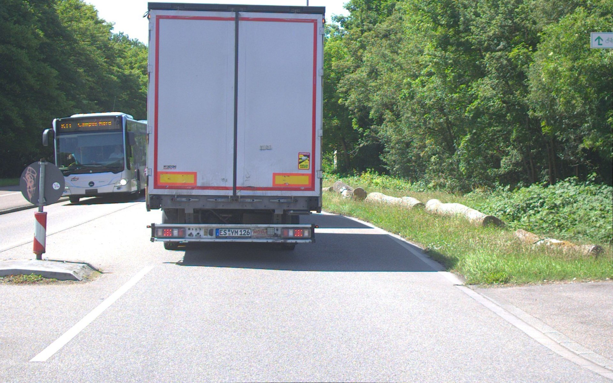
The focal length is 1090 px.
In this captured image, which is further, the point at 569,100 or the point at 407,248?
the point at 569,100

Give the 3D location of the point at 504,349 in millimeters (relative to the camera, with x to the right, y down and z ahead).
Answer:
(1688, 1355, 9249)

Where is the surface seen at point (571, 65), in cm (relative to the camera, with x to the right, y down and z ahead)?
(617, -282, 2534)

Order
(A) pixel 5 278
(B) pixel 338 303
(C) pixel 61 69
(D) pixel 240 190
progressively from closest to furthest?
(B) pixel 338 303
(A) pixel 5 278
(D) pixel 240 190
(C) pixel 61 69

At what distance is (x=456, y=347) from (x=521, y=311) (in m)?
2.33

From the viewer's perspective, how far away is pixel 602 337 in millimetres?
9735

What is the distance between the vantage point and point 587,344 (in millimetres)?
9397

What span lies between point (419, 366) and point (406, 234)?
14.3 metres

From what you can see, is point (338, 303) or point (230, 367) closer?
point (230, 367)

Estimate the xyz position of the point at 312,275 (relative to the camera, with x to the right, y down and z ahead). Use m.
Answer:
(0.10, 1.19, 14.99)

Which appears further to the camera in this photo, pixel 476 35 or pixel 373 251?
pixel 476 35

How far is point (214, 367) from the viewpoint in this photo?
817 cm

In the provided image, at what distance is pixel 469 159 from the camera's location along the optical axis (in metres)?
40.4

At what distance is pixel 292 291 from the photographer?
12886mm

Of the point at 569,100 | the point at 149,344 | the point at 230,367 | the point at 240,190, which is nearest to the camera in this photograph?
the point at 230,367

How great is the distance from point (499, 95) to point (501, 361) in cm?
2746

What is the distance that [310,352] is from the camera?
890cm

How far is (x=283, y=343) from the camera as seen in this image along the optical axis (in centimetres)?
937

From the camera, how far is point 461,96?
132 ft

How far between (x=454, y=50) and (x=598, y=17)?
1418cm

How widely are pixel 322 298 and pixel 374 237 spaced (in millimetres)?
9686

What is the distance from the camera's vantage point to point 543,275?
13798 mm

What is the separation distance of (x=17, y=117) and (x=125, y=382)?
5718cm
